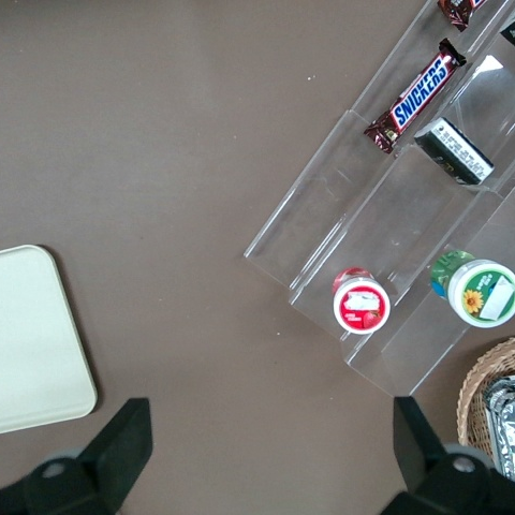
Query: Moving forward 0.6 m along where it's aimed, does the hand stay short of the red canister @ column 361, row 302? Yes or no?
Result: No
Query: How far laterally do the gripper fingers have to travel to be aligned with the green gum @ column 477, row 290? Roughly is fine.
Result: Right by 0.15 m
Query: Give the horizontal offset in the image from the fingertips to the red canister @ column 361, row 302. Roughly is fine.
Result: Right by 0.07 m
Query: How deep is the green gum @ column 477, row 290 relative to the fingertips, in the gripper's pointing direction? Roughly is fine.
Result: Roughly 0.18 m
